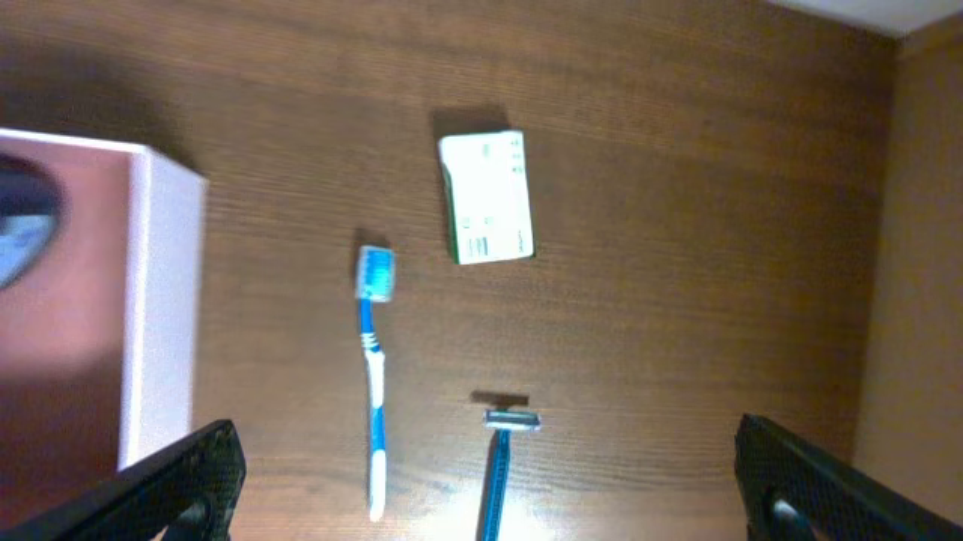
Prompt: How far does the arm still need to advance before the fingertips are even with the toothbrush? [mm]
Response: 231 millimeters

Prompt: Does reaching the toothbrush mean moving the hand left or right?
Response: Left

